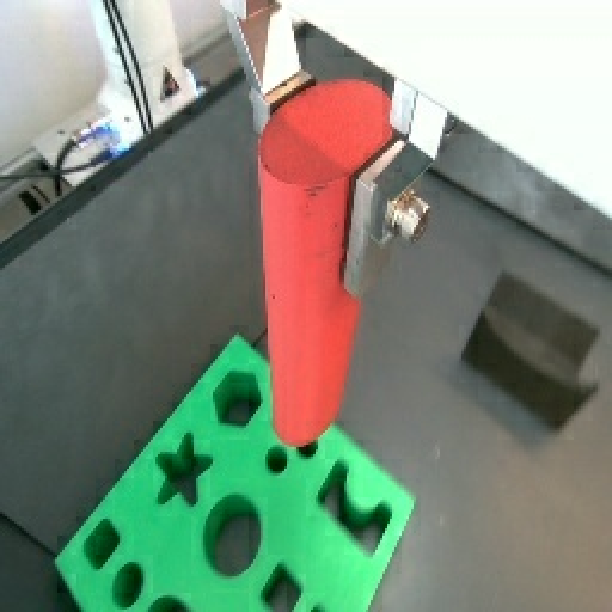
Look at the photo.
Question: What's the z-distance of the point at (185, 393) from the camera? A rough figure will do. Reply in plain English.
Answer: The point at (185, 393) has a depth from the camera of 43cm.

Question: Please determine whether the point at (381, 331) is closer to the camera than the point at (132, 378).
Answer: no

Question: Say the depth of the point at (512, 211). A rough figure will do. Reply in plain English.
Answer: Measured from the camera, the point at (512, 211) is 57cm away.

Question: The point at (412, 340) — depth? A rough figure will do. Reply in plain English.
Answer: Relative to the camera, the point at (412, 340) sits at a depth of 48cm.

